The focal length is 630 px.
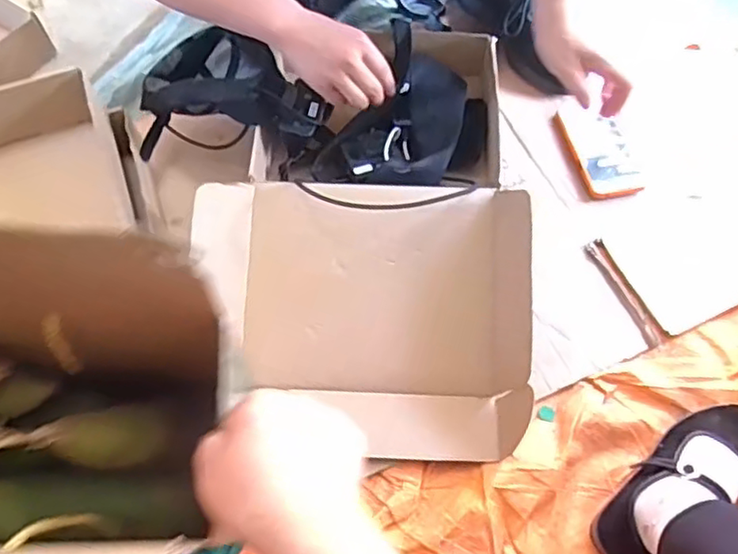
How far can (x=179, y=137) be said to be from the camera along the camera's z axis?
0.923m

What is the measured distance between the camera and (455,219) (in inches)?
30.93

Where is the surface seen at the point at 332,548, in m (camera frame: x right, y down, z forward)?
(-0.016, 0.119, 0.277)

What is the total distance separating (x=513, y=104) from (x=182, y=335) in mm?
707

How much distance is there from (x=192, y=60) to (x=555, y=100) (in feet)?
1.788

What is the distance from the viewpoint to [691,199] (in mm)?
889

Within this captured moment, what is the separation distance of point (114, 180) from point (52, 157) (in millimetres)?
94

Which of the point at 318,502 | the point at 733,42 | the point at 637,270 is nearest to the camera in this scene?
the point at 318,502

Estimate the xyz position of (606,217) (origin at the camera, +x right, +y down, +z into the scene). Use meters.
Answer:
(0.329, -0.083, 0.876)

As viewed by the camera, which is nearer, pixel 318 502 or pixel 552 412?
pixel 318 502

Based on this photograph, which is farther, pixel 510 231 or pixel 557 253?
pixel 557 253

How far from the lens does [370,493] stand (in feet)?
2.368

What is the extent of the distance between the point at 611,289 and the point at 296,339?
0.418 meters

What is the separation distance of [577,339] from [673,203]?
0.845 ft

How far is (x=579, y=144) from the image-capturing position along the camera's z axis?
0.927 metres

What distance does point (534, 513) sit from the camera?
0.713 metres

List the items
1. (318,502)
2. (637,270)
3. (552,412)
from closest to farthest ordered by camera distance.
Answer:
(318,502), (552,412), (637,270)

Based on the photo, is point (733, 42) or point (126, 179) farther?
point (733, 42)

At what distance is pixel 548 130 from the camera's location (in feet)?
3.090

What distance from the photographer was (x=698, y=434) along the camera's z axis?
709 mm

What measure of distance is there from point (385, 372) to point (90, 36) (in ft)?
2.731

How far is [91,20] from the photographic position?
1153mm

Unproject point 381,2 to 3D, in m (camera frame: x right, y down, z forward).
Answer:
(0.021, -0.466, 1.073)
